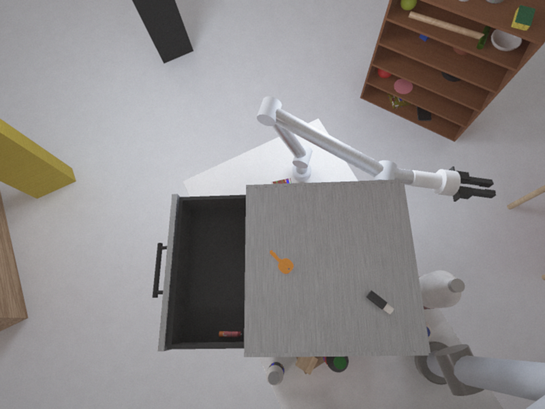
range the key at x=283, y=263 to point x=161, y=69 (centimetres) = 202.5
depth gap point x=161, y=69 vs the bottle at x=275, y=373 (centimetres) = 137.2
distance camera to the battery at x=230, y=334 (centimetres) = 67.3
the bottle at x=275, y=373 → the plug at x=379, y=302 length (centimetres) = 40.8
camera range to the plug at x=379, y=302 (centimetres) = 59.2
